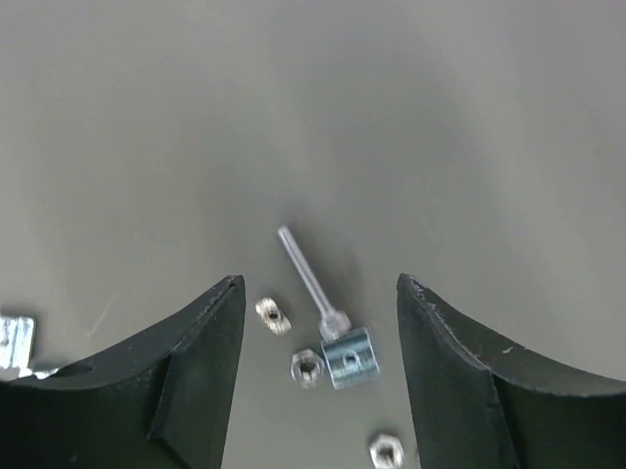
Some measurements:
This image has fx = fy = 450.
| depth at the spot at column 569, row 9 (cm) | 18.8 |
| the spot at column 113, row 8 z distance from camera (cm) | 18.7 |
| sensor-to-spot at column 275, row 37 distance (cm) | 18.7 |
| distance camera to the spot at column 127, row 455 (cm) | 6.4 |
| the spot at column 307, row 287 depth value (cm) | 18.5 |
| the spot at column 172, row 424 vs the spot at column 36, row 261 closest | spot at column 172, row 424 |
